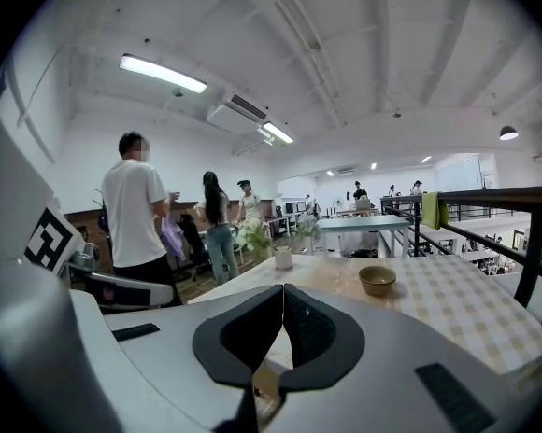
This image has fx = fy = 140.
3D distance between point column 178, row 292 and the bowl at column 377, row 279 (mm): 2419
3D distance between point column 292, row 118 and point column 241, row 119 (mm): 1642
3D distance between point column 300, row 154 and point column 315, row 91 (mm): 2109
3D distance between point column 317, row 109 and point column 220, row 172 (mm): 2902
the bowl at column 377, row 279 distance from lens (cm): 36.3
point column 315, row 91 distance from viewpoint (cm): 234.8
